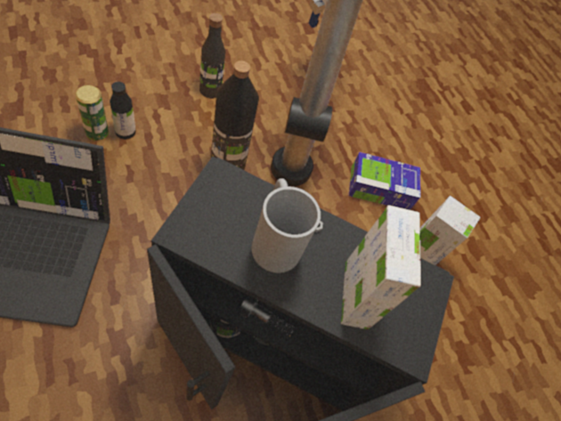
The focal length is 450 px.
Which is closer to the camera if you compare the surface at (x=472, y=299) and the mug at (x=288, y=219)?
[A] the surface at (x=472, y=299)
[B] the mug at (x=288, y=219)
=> [B] the mug at (x=288, y=219)
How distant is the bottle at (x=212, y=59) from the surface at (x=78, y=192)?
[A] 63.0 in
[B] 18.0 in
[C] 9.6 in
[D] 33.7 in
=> [B] 18.0 in
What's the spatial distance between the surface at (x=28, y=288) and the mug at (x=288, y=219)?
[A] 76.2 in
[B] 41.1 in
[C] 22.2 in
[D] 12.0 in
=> [C] 22.2 in
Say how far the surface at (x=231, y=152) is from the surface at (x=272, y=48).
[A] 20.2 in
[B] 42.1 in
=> [A] 20.2 in
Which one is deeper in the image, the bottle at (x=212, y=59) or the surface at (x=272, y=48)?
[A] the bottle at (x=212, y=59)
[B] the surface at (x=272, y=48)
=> [B] the surface at (x=272, y=48)
